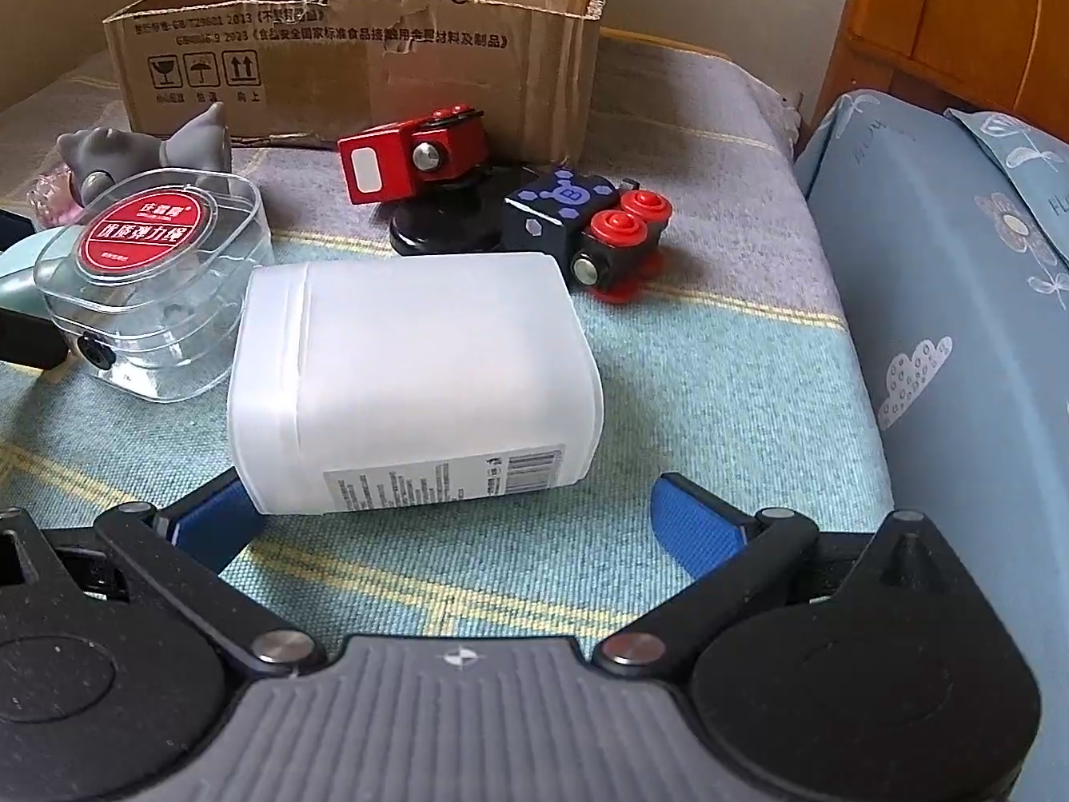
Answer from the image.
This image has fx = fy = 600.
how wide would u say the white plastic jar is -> 8 cm
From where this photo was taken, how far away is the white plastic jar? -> 12 cm
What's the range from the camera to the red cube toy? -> 22 cm
